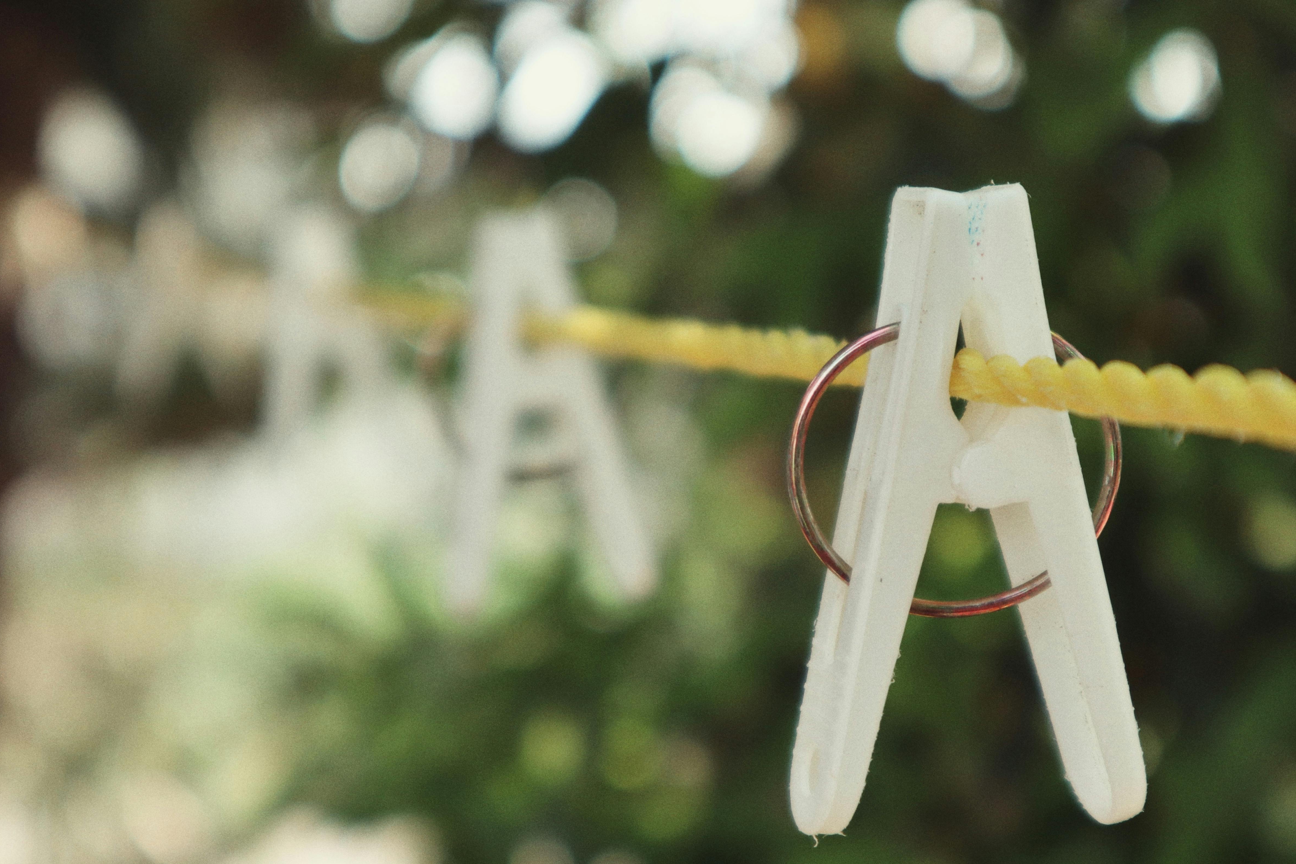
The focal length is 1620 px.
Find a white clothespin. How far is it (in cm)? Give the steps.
Position in the image: (968, 470)
Edges: (841, 830), (958, 195)
Span in the image = sqrt((958 - 841)^2 + (830 - 195)^2) = 646 px
Physical span: about 7.3 cm
Distance = focal length * physical span / span in the image = 1620 * 7.3 / 646 = 18.3 cm
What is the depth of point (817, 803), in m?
0.184
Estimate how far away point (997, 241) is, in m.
0.181
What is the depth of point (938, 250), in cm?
18.0
